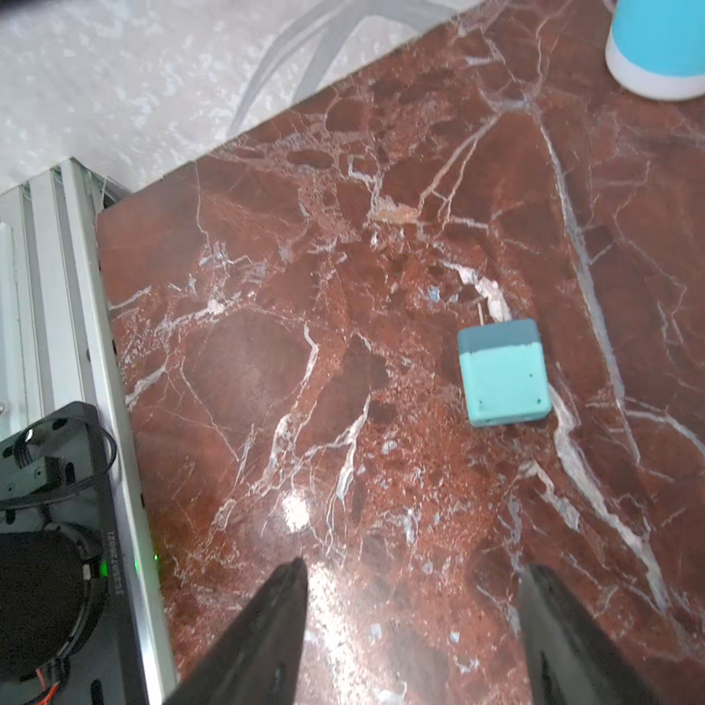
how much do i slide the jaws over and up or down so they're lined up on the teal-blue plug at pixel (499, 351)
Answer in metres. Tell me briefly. Go 0.043 m to the right and 0.001 m up.
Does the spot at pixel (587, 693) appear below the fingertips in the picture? Yes.
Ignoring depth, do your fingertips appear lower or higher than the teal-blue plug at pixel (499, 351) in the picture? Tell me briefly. The fingertips are lower in the picture.
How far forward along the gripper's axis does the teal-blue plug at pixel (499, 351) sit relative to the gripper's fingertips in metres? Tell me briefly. Roughly 0.115 m.
